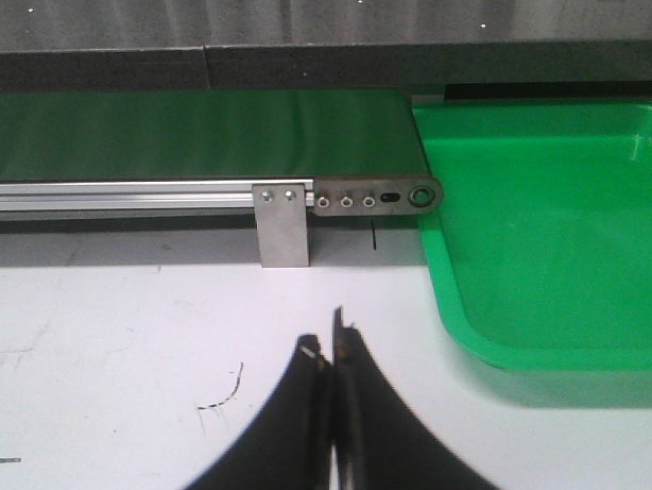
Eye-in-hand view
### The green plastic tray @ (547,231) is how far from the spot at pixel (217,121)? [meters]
approx. 0.260 m

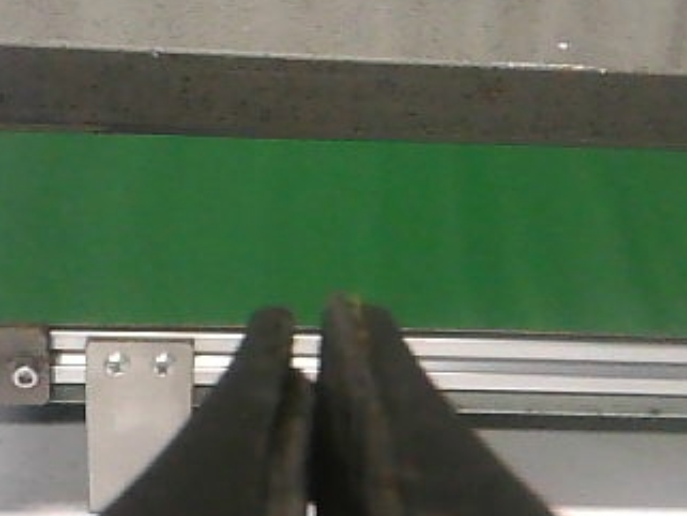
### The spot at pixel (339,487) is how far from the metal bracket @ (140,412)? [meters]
approx. 0.251 m

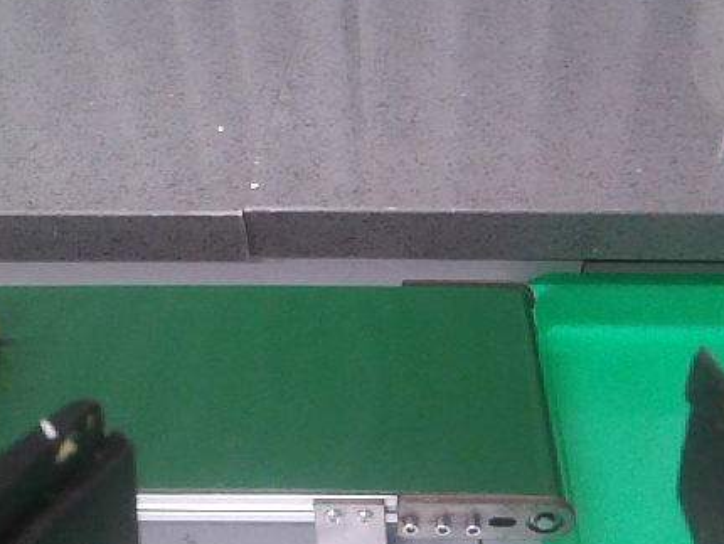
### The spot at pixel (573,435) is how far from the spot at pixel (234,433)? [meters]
approx. 0.206 m

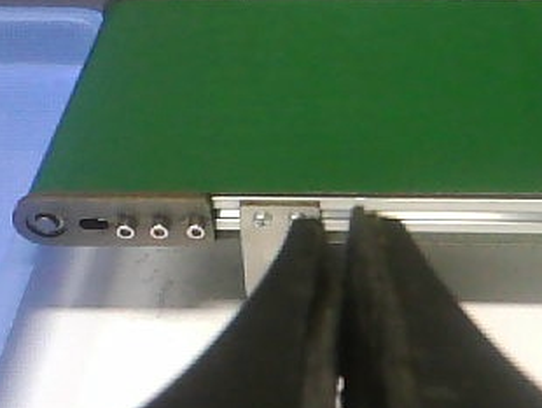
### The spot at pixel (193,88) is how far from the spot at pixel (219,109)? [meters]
approx. 0.021 m

